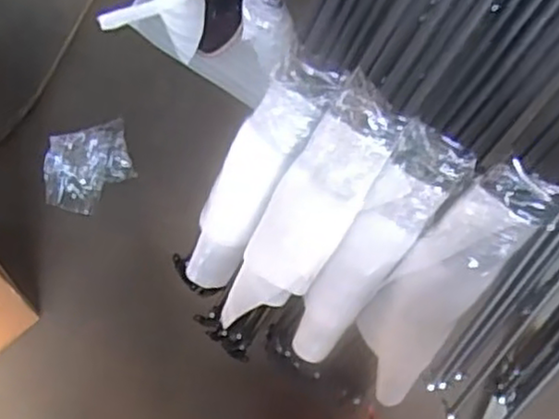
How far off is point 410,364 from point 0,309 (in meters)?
0.717

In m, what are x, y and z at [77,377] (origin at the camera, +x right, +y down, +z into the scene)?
(-0.367, 0.306, 1.228)

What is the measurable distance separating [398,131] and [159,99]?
94.4 centimetres

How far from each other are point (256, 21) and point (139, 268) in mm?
619

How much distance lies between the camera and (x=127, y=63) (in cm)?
141.0

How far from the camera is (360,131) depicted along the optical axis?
0.530m

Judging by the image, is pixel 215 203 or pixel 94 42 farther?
pixel 94 42

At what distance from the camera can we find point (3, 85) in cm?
153.6

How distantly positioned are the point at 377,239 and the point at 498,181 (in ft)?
0.335

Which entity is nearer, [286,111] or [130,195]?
[286,111]

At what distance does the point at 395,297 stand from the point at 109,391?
0.801 meters

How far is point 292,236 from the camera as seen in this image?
22.90 inches

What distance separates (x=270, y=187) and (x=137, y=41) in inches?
35.67

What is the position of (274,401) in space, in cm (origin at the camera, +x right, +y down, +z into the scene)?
(-0.7, 34.9, 127.2)

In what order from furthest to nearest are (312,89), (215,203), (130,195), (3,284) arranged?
(130,195) > (3,284) > (215,203) > (312,89)

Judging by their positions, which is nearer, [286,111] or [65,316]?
[286,111]

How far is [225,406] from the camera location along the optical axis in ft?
4.099

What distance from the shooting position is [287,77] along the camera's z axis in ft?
1.844

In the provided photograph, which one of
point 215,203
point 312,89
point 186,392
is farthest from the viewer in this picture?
point 186,392

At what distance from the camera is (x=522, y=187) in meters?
0.523

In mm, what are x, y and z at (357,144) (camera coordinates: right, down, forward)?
(55, -46, 536)

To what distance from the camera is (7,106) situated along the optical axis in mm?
1562

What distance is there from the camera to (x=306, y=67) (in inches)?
21.56
